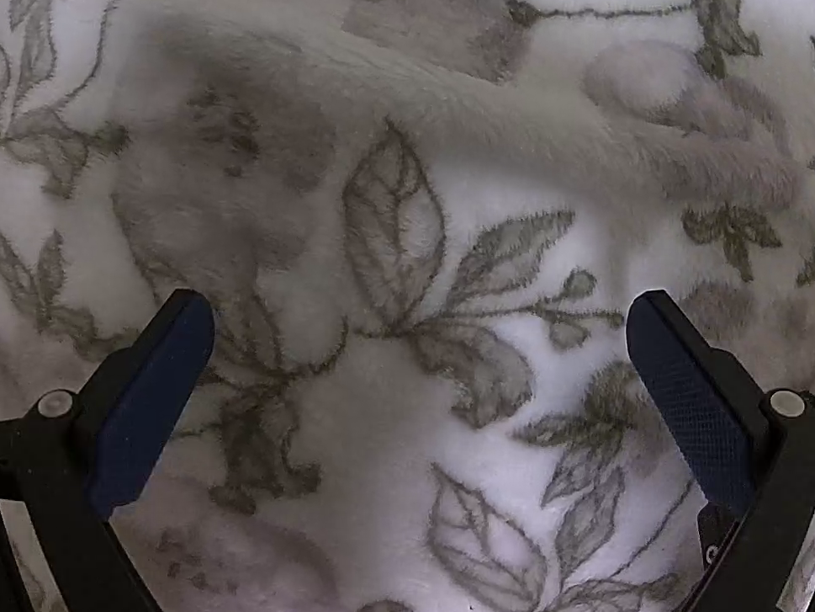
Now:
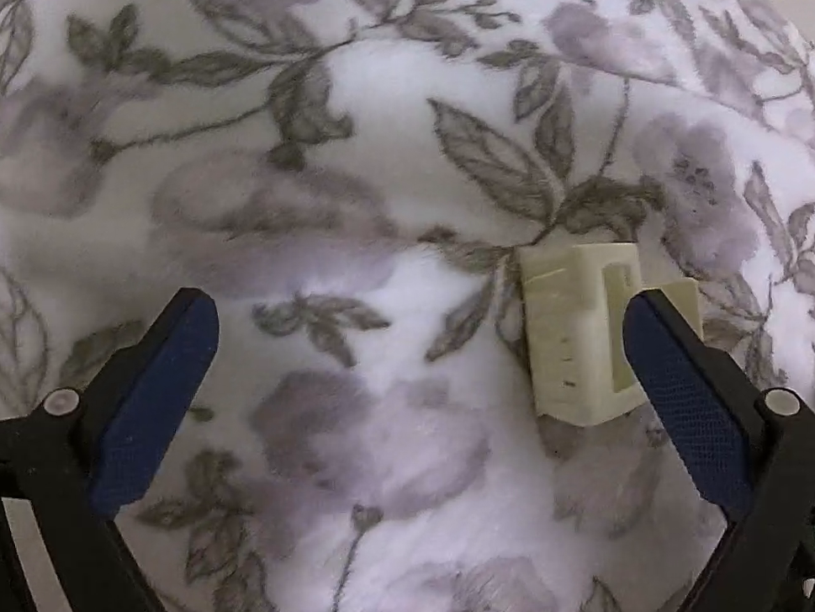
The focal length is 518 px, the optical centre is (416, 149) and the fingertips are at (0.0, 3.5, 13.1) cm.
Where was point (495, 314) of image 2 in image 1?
out of view
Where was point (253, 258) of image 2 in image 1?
[705, 159]
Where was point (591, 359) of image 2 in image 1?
out of view
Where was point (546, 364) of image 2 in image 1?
out of view
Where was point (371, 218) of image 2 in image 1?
[774, 139]
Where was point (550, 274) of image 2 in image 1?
out of view
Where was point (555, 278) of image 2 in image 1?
out of view
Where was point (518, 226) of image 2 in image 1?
out of view
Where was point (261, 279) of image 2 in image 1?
[706, 183]
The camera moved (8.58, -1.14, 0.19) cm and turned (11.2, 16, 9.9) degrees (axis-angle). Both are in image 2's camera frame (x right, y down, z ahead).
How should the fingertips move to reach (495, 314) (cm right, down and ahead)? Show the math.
In image 1: out of view, so can't triangulate
Depth by eye ~ 15.2 cm
Right of the camera ~ 2.4 cm
Down from the camera ~ 5.0 cm
From the fingertips = (right, down, depth) - fingertips = (2.4, 5.0, 15.2) - (0.0, 3.5, 13.1) = (2.4, 1.5, 2.1) cm
Would the fingertips close on that exact spot? no
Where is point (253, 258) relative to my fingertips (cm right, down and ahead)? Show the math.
In image 1: (705, 159)
Lens distortion: too large to triangulate
Depth by eye ~ 13.6 cm
Right of the camera ~ -4.5 cm
Down from the camera ~ 3.0 cm
From the fingertips = (right, down, depth) - fingertips = (-4.5, 3.0, 13.6) - (0.0, 3.5, 13.1) = (-4.5, -0.5, 0.5) cm
Would the fingertips close on that exact spot? maybe
